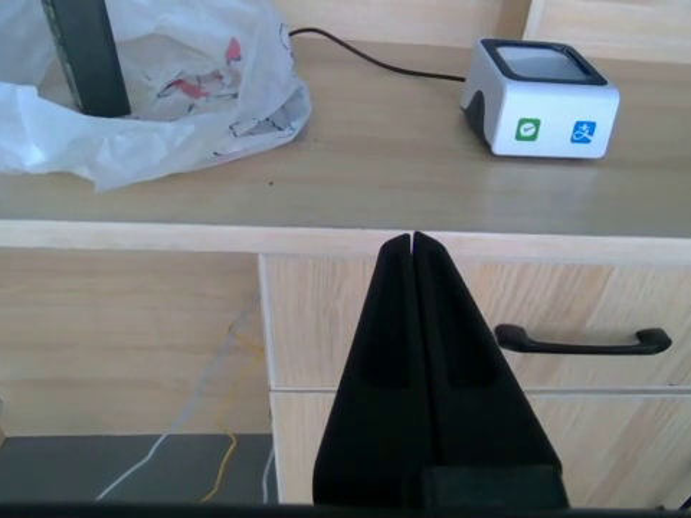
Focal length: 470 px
Guess how far the counter at [493, 187] is from the lens. 325 millimetres.
Estimate the distance that separates the spot at [605, 199] and the spot at [92, 341]. 925 millimetres.
Which is the closer of the two, the spot at [606, 125] or the spot at [92, 341]? The spot at [606, 125].
